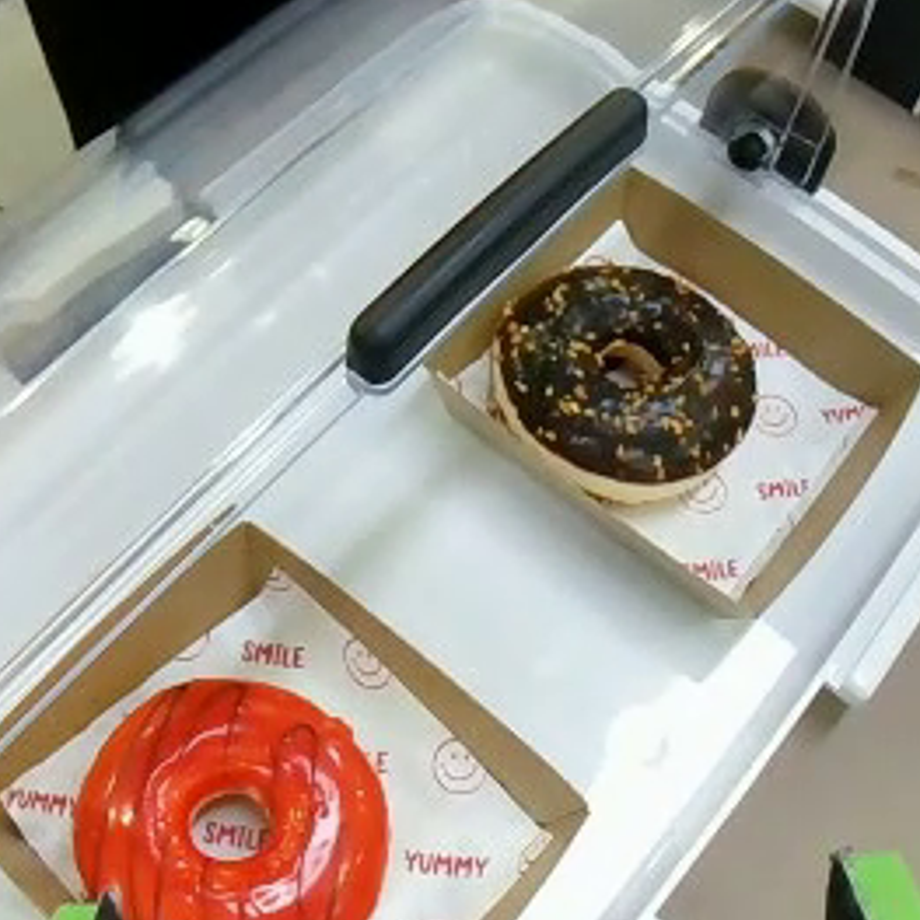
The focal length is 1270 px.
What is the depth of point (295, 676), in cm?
40.8
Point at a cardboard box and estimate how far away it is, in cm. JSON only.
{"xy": [673, 229], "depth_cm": 48.0}
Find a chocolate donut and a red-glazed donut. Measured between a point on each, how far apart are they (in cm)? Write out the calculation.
Chocolate donut: at (617, 369), depth ≈ 44.3 cm
Red-glazed donut: at (267, 918), depth ≈ 34.2 cm
Offset across the image ≈ 19.9 cm
Depth offset = 44.3 − 34.2 = 10.1 cm
Distance = √(offset across the image² + depth offset²) = √(19.9² + 10.1²) = 22.3 cm
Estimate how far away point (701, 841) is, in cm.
38.1
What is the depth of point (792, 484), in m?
0.455
